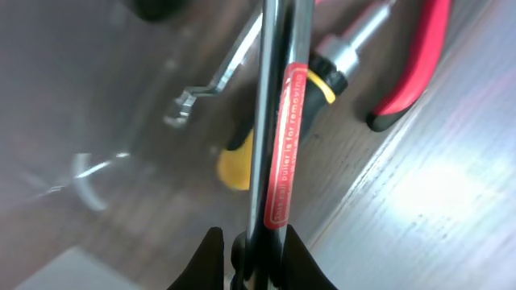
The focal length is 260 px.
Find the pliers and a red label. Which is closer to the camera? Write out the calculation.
Pliers: at (395, 105), depth ≈ 12.3 cm
Red label: at (294, 80), depth ≈ 6.4 cm
Depths: 6.4 < 12.3
Closer to the camera: red label
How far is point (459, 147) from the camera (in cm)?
13.4
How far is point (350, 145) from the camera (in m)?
0.140
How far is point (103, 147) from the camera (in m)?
0.156
